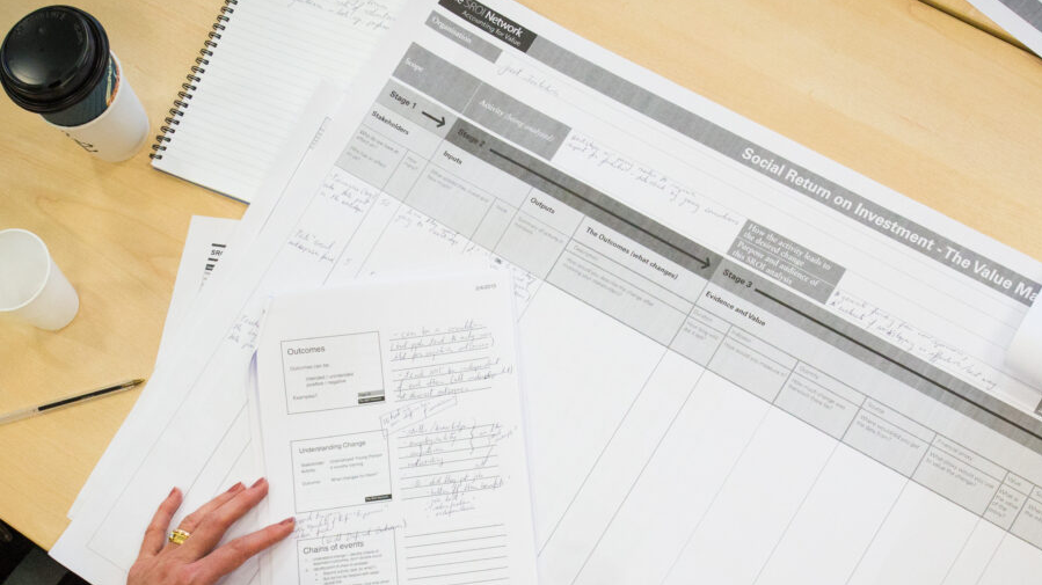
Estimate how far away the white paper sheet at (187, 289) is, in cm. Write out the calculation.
Edges: (230, 219), (155, 367)
Physical size: about 17.3 cm
Size in the image = sqrt((230 - 155)^2 + (367 - 219)^2) = 166 px
Focal length: about 750 px
Depth = focal length * physical size / size in the image = 750 * 17.3 / 166 = 78.2 cm
